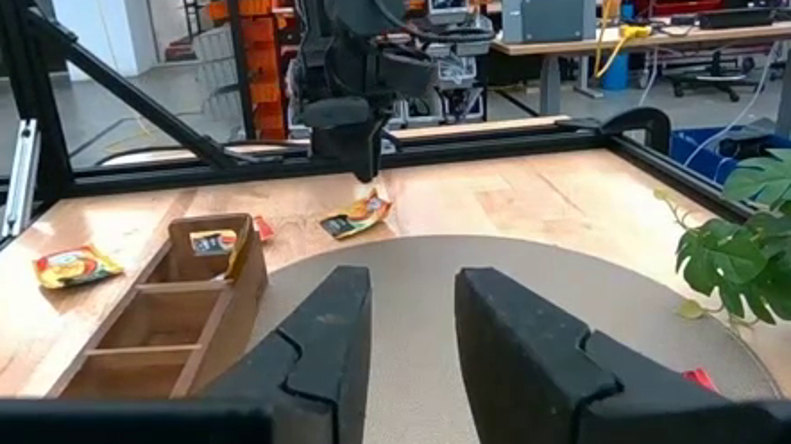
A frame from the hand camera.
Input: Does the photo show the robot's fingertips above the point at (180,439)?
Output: yes
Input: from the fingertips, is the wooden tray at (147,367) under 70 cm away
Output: yes
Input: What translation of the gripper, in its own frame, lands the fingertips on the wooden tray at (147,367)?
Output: 13.4 cm to the left; 16.6 cm down; 18.3 cm forward
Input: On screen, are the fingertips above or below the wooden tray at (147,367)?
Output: above
